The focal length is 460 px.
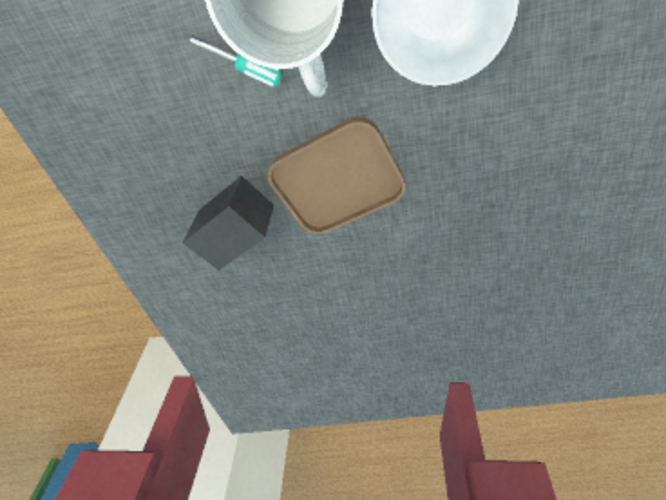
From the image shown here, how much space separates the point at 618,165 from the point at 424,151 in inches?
7.92

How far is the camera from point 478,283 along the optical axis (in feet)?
1.892

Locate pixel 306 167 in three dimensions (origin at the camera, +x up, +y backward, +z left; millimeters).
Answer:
(86, -485, 26)

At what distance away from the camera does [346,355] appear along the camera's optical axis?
2.231 ft

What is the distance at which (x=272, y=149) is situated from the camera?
47.8 centimetres

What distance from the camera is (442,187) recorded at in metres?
0.494

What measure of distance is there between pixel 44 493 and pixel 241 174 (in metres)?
2.518

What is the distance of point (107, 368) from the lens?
6.670 feet

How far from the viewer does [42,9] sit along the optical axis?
1.348 ft

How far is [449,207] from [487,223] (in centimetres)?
5.1

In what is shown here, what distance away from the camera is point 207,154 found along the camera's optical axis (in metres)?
0.487

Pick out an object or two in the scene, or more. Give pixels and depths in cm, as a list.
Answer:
- block [230, 223]: 46.6 cm
- screwdriver [241, 64]: 41.1 cm
- tray [337, 176]: 49.0 cm
- bowl [446, 4]: 38.2 cm

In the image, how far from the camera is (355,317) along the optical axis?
24.72 inches

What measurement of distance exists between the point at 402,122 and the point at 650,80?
22.6 centimetres

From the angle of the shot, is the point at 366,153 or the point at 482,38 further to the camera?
the point at 366,153

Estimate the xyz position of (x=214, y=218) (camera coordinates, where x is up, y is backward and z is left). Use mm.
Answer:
(31, -463, 115)
